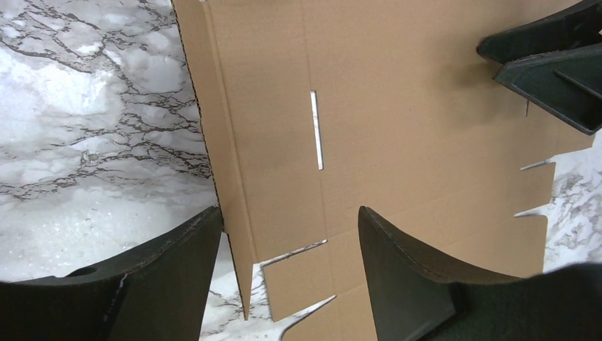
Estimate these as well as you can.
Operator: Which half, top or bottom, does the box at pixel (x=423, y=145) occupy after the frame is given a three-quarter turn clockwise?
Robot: Top.
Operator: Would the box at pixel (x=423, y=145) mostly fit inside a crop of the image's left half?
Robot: No.
